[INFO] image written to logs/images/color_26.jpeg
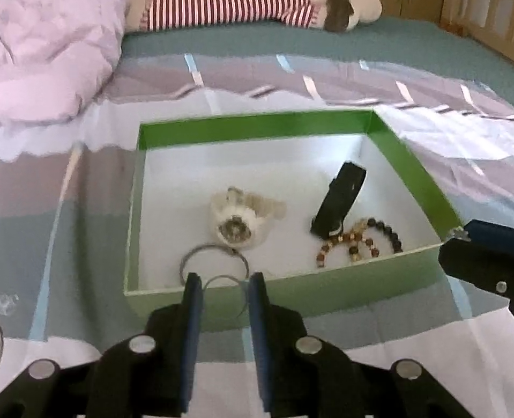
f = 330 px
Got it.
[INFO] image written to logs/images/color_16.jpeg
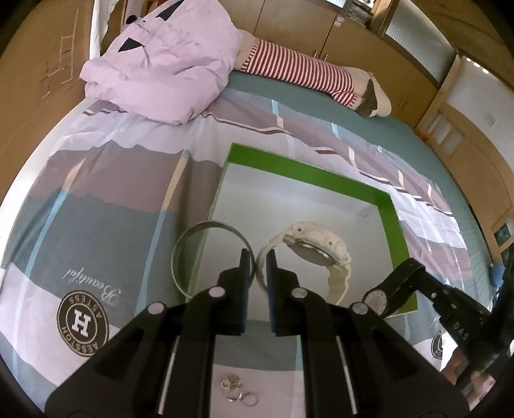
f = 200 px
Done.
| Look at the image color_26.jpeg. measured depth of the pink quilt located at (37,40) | 17 in |
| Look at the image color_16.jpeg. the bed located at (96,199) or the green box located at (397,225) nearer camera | The bed |
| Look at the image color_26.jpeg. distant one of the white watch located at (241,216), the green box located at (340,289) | The white watch |
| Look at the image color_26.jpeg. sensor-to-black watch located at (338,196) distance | 12 in |
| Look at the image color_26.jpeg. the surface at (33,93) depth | 16 in |
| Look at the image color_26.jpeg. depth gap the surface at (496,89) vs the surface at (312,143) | 13 in |
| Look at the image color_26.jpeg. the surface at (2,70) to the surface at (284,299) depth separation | 6 in |
